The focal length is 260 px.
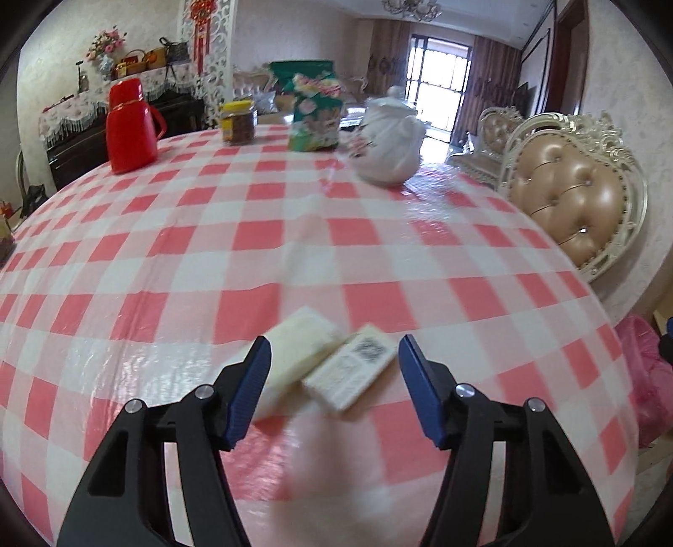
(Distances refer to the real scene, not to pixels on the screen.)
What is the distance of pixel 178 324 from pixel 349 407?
15.1cm

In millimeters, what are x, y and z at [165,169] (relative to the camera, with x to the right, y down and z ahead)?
(-366, -229, 432)

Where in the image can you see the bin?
[644, 379]

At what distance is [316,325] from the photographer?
17.4cm

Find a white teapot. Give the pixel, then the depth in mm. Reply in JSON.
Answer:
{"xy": [389, 145], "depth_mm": 349}

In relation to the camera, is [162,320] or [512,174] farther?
[512,174]

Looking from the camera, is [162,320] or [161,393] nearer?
[161,393]

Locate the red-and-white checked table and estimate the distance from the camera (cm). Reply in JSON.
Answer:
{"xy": [261, 236], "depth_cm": 28.0}

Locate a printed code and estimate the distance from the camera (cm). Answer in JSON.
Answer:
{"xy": [371, 349], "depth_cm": 17.1}

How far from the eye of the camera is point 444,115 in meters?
4.215

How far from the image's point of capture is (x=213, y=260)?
0.245m

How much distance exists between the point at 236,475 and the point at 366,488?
7.7 centimetres

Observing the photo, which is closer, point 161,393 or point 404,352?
point 404,352

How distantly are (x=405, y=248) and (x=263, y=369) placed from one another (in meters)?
0.226

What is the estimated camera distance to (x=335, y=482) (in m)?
0.116

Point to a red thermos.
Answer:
[128,126]

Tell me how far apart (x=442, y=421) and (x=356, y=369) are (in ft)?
0.315

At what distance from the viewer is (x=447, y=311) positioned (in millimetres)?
222

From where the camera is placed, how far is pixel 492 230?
0.349m

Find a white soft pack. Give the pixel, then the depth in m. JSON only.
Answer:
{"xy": [295, 349], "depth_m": 0.158}

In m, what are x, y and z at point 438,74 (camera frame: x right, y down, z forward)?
(2.056, -4.058, 3.705)

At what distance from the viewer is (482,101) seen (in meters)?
3.416

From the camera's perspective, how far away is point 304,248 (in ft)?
0.885
